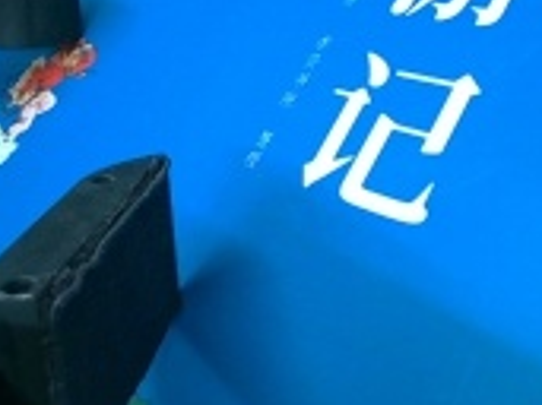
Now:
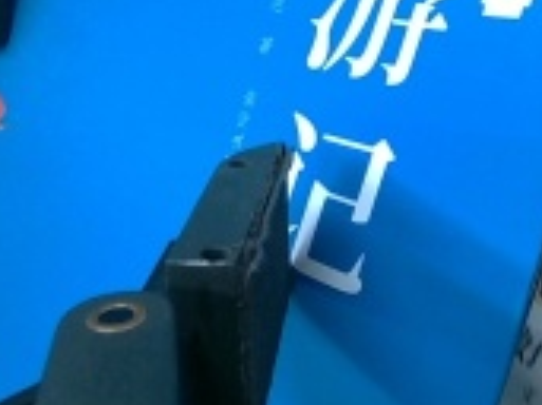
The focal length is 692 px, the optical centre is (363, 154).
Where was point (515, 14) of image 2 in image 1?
moved
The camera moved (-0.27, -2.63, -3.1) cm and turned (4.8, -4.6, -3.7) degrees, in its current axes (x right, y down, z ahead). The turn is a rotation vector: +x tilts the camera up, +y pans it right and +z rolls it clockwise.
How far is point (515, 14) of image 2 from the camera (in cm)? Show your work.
Same point in image 1: it moved, so can't triangulate
Estimated depth ≈ 9.2 cm
